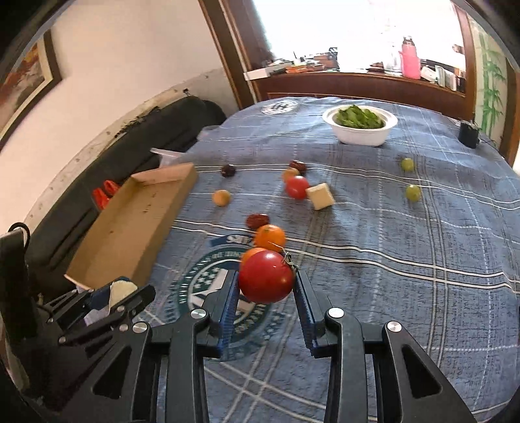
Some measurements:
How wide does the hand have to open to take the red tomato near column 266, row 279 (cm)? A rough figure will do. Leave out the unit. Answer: 3
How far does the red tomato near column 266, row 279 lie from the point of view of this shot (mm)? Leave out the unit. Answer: 105
